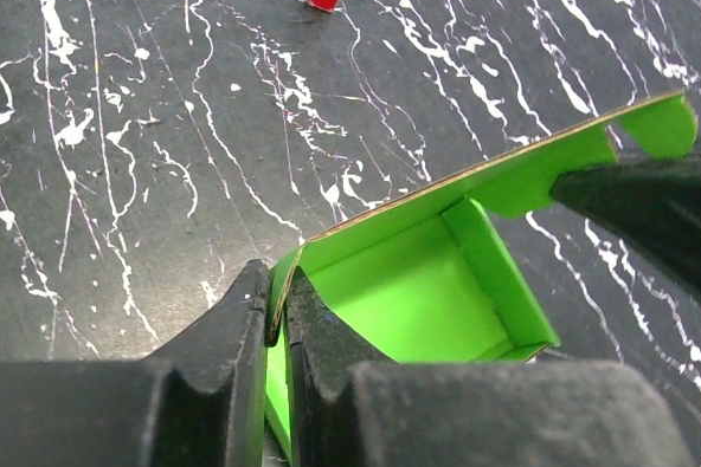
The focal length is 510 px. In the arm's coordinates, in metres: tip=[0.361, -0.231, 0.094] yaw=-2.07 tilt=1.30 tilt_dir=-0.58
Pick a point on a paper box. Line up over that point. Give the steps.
Paper box: pixel (412, 271)
Going straight down, the gripper lands at: (224, 326)
Error right in the picture ≈ 0.086 m
Error up in the picture ≈ 0.028 m
Picture right, in the arm's axes = (cos(yaw), sin(yaw)) = (cos(-2.07), sin(-2.07)) = (-0.479, -0.878)
Picture up, in the arm's axes = (-sin(yaw), cos(yaw)) = (0.878, -0.479)
Move = error right × picture right + error up × picture up = 0.086 × (-0.479, -0.878) + 0.028 × (0.878, -0.479) = (-0.017, -0.089) m
Goal = tip + move = (0.361, -0.231) + (-0.017, -0.089) = (0.344, -0.320) m
Length of the move = √((-0.017)² + (-0.089)²) = 0.091 m
Lined up before moving (within 0.02 m)? 0.091 ≥ 0.02, so no
